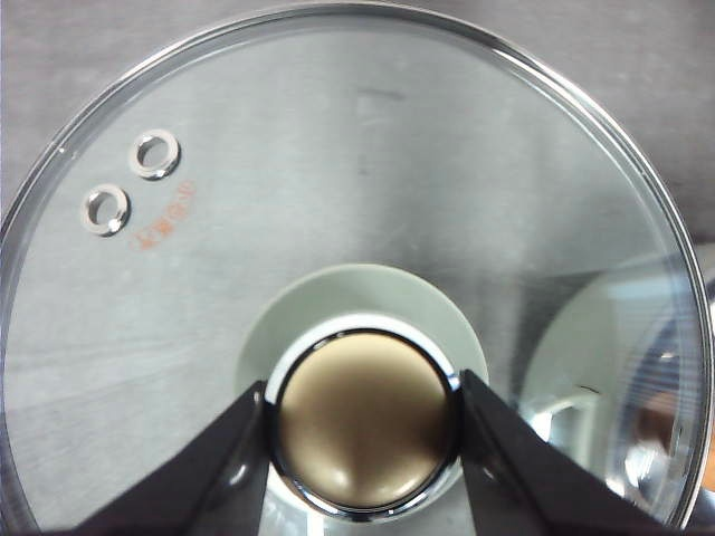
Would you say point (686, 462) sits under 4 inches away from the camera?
no
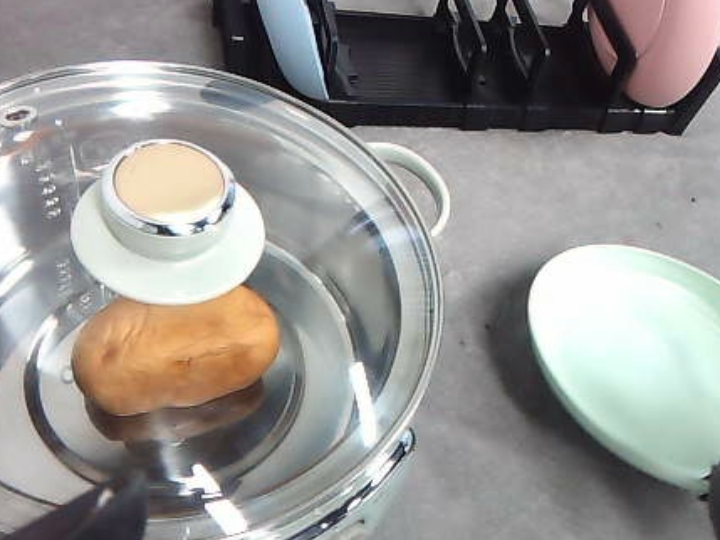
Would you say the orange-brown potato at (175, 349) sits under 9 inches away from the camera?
no
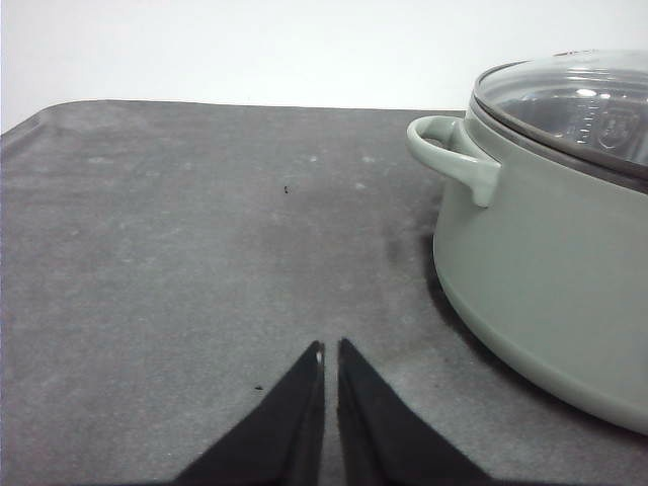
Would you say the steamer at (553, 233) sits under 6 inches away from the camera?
no
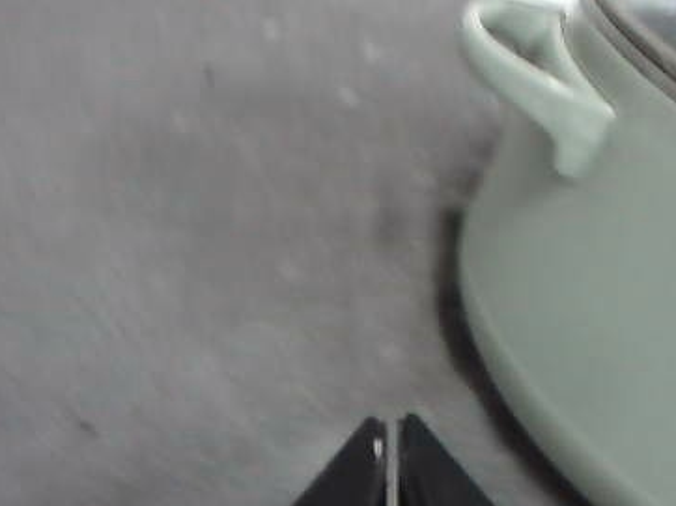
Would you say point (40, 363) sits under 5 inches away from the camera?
no
